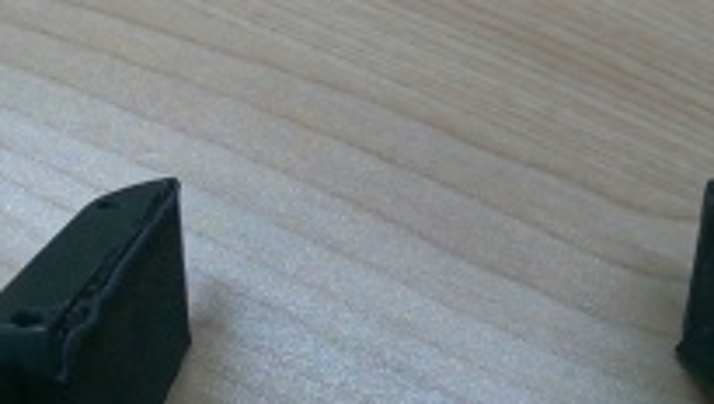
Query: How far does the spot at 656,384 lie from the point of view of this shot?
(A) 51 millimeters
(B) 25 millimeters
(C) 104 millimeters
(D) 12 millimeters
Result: C
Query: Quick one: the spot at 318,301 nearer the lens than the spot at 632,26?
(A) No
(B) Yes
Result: B
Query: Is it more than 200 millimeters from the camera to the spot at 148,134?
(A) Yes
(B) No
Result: B
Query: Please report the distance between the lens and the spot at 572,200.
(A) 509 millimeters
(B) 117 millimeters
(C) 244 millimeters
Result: B
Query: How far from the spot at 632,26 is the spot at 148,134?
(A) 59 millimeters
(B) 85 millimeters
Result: B
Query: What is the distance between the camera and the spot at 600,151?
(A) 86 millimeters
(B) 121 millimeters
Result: B
